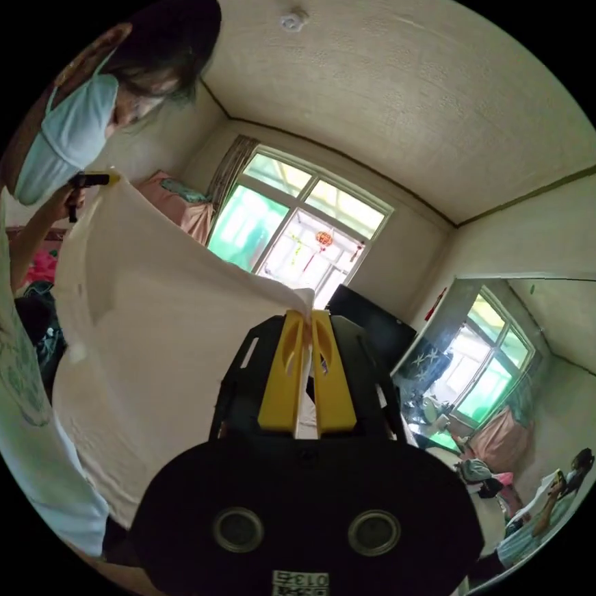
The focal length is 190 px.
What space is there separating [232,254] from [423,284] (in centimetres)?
251.0

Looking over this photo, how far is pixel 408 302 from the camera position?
6.725ft

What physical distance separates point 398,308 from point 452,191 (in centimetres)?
146.0

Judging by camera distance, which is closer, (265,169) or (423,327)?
(423,327)

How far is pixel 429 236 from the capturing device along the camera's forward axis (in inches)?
76.82

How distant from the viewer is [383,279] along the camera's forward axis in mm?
2097

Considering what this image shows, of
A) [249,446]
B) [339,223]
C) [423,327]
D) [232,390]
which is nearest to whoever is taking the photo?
[249,446]

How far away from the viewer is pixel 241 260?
2.56 m

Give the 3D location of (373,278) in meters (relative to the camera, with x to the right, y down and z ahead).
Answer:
(0.879, -0.231, 2.120)

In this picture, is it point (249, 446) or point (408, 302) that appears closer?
point (249, 446)

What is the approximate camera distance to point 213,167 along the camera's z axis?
2.28 meters

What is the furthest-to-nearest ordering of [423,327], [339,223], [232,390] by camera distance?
1. [339,223]
2. [423,327]
3. [232,390]

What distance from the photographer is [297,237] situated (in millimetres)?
2457

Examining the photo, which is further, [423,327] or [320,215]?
[320,215]

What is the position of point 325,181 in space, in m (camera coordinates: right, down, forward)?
(0.336, -1.490, 2.204)

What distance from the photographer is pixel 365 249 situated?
84.34 inches

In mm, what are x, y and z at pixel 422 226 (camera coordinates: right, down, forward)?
(1498, -888, 1958)

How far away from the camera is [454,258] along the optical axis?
5.490ft

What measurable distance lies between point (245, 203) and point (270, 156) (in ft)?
2.47

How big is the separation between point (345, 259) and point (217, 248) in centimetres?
178.1

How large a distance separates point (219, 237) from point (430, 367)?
291.0 centimetres

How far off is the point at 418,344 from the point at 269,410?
1.95m

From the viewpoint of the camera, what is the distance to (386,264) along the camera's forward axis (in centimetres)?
208.4
